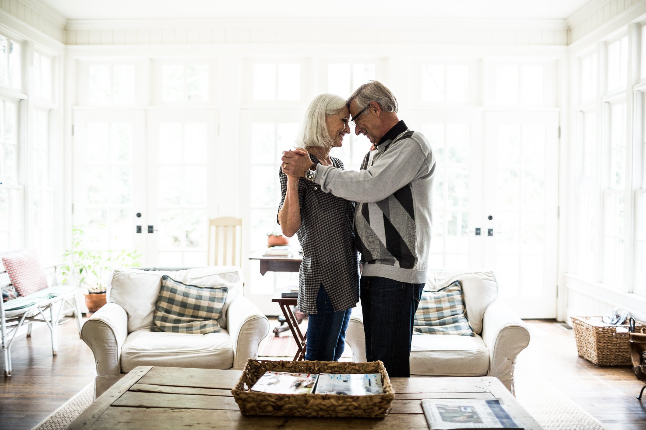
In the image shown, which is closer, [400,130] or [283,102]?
[400,130]

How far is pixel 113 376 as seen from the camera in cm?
252

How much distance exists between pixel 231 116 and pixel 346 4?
5.14 ft

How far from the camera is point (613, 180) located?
13.4 feet

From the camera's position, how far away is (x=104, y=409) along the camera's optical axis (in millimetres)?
1413

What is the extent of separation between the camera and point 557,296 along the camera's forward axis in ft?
15.8

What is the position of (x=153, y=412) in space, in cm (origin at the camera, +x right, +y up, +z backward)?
(-51, -59, -139)

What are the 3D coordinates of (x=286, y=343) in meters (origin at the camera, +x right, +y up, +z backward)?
(-0.31, -1.11, -4.01)

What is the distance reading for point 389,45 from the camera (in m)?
4.69

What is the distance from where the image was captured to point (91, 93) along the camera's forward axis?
4.93 meters

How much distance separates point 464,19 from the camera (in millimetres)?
4613

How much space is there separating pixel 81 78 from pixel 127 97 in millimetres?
542

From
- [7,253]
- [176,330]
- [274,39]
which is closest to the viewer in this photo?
[176,330]

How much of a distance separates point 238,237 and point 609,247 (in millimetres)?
3376

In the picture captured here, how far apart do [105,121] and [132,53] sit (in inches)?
29.5

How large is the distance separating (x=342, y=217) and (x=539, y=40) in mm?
4088

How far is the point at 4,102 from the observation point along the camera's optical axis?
4105mm

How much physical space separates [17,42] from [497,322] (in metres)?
4.64

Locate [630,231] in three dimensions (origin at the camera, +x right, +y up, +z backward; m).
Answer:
(2.48, -0.14, -3.75)

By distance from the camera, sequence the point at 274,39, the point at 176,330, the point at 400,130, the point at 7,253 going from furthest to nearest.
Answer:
the point at 274,39 → the point at 7,253 → the point at 176,330 → the point at 400,130

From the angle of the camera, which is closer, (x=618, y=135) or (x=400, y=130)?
(x=400, y=130)

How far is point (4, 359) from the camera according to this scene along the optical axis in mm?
3289
